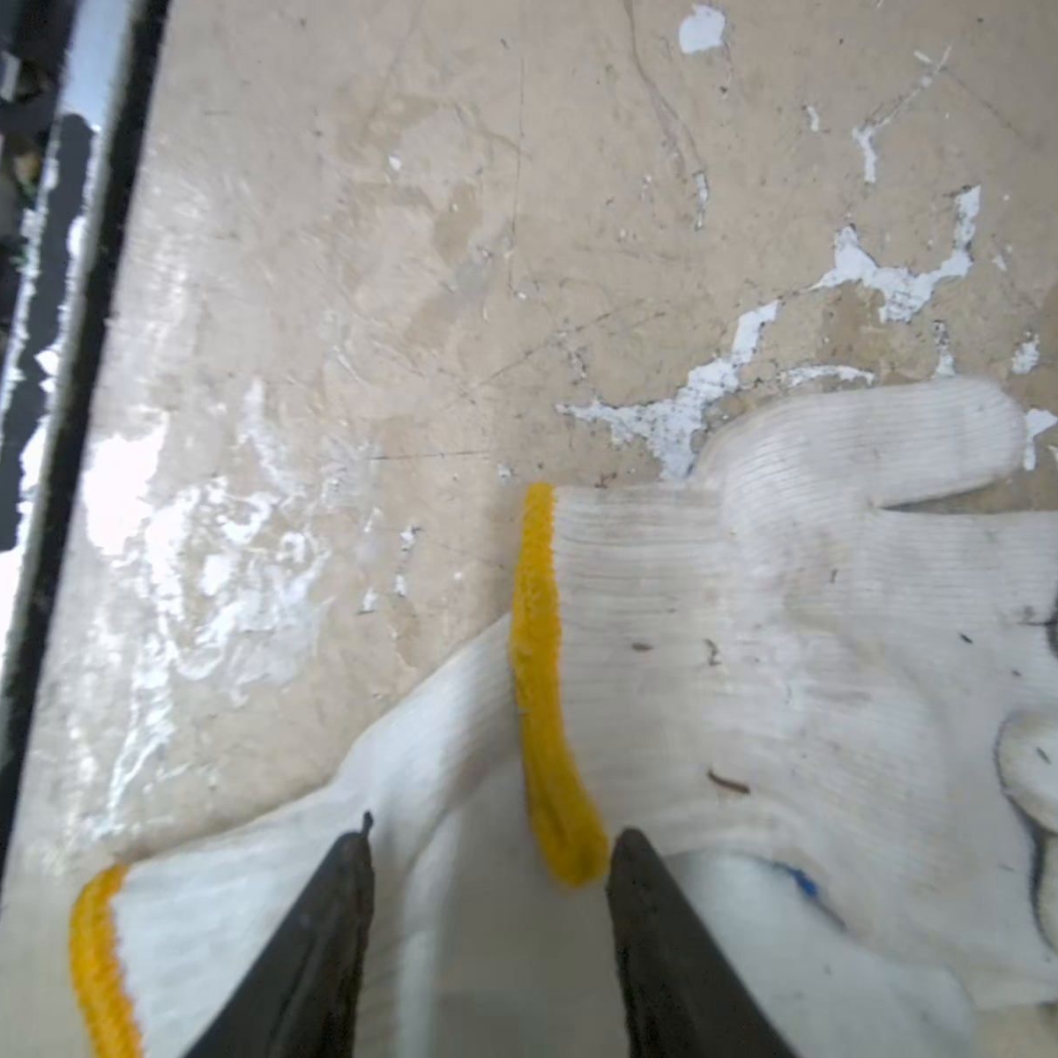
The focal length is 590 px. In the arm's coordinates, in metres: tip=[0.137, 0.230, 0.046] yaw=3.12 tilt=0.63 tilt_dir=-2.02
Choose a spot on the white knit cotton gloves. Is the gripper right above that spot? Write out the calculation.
White knit cotton gloves: at (835, 686)
Where the gripper would land: (461, 820)
Gap right in the image ~ 0.085 m
Gap up in the image ~ 0.021 m
Image right, in the arm's axes = (cos(yaw), sin(yaw)) = (cos(3.12), sin(3.12)) = (-1.000, 0.022)
Image up, in the arm's axes = (-sin(yaw), cos(yaw)) = (-0.022, -1.000)
Move = gap right * image right + gap up * image up = 0.085 * (-1.000, 0.022) + 0.021 * (-0.022, -1.000) = (-0.085, -0.019) m
New position = tip + move = (0.137, 0.230) + (-0.085, -0.019) = (0.052, 0.211) m
Distance to move = sqrt((-0.085)**2 + (-0.019)**2) = 0.087 m
Lined up (within 0.02 m)? 0.087 >= 0.02, so no
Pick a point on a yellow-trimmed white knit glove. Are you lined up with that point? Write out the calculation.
Yellow-trimmed white knit glove: at (789, 660)
Where the gripper would land: (461, 820)
Gap right in the image ~ 0.073 m
Gap up in the image ~ 0.027 m
Image right, in the arm's axes = (cos(yaw), sin(yaw)) = (cos(3.12), sin(3.12)) = (-1.000, 0.022)
Image up, in the arm's axes = (-sin(yaw), cos(yaw)) = (-0.022, -1.000)
Move = gap right * image right + gap up * image up = 0.073 * (-1.000, 0.022) + 0.027 * (-0.022, -1.000) = (-0.074, -0.025) m
New position = tip + move = (0.137, 0.230) + (-0.074, -0.025) = (0.063, 0.205) m
Distance to move = sqrt((-0.074)**2 + (-0.025)**2) = 0.078 m
Lined up (within 0.02 m)? 0.078 >= 0.02, so no
